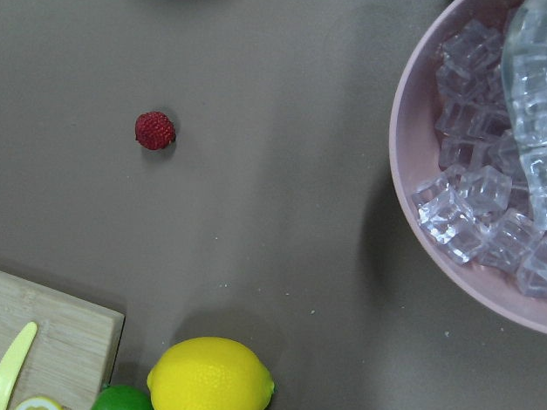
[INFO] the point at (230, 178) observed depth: 335 millimetres.
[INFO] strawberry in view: 1.
